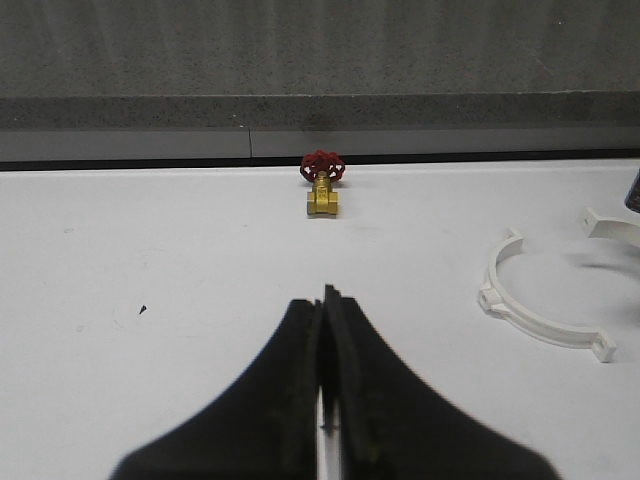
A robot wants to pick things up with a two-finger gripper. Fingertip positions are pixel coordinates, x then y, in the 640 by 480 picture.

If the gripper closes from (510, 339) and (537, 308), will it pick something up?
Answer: Yes

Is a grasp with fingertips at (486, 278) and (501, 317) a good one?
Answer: No

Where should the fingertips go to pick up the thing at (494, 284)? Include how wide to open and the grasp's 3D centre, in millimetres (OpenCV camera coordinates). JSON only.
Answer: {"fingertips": [[463, 313], [522, 293]], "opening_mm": 64, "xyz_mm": [154, 76, 438]}

